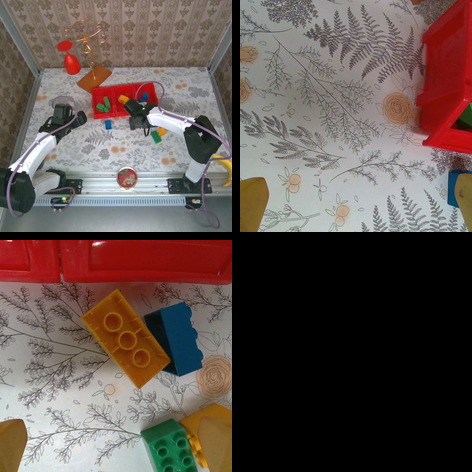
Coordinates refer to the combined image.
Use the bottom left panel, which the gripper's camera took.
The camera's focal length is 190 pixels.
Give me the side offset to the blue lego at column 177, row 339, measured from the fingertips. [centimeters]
4.4 centimeters to the right, more or less.
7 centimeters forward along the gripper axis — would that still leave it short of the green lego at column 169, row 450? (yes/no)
No
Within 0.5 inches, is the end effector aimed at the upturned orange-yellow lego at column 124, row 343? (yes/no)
No
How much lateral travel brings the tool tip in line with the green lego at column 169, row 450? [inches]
1.8 inches to the right, roughly.
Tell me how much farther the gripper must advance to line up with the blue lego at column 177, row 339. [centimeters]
4.9 centimeters in the pointing direction.
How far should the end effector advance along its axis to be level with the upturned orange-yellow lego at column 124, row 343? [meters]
The upturned orange-yellow lego at column 124, row 343: 0.055 meters.
